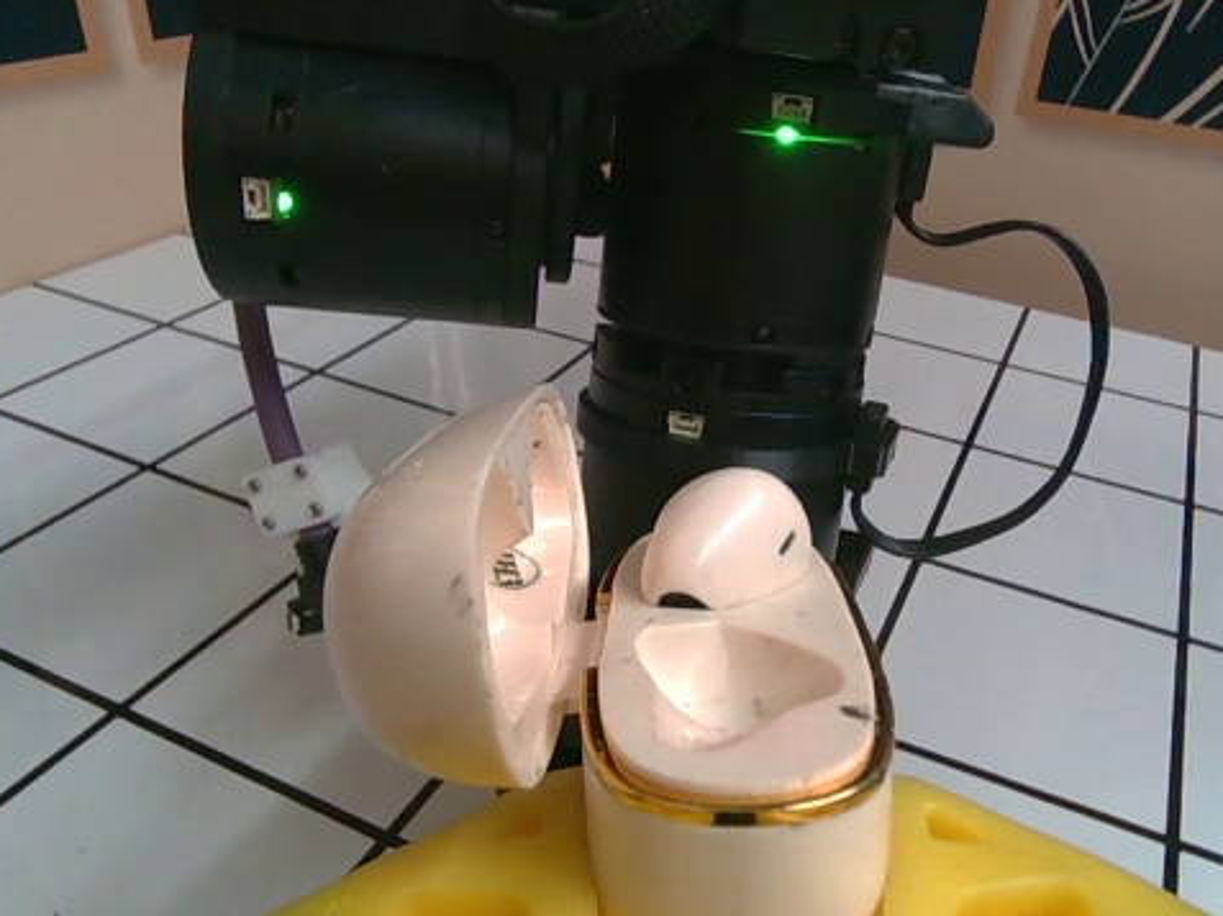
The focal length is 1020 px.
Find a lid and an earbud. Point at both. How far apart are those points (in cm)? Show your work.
Lid: at (457, 629), depth ~ 6.0 cm
Earbud: at (729, 542), depth ~ 8.7 cm
Offset across the image ~ 1.7 cm
Depth offset = 8.7 - 6.0 = 2.7 cm
Distance = sqrt(offset across the image**2 + depth offset**2) = sqrt(1.7**2 + 2.7**2) = 3.2 cm
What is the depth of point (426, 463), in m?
0.071
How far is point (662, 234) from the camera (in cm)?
18.2
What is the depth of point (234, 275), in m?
0.175
